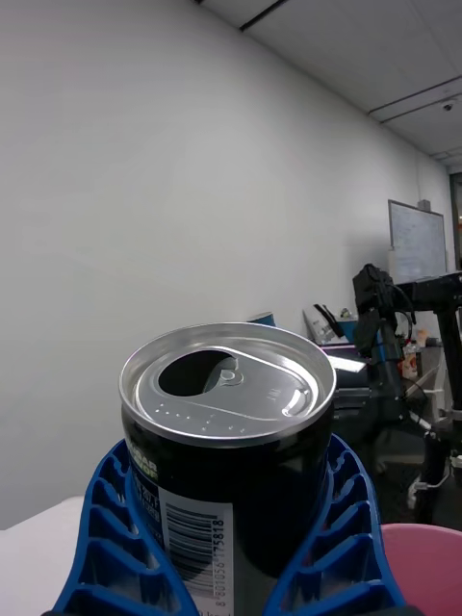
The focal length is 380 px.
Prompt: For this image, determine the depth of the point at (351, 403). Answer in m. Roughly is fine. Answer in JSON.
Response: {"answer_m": 1.6}

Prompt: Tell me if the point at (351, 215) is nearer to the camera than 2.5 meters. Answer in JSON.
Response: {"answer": false}

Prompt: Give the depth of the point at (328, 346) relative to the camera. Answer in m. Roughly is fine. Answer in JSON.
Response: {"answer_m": 2.0}

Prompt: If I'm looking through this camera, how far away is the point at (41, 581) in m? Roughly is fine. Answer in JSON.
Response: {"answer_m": 0.6}

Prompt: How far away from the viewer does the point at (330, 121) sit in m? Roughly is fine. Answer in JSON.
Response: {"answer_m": 3.0}

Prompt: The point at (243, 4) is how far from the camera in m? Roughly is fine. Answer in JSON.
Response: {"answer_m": 2.1}

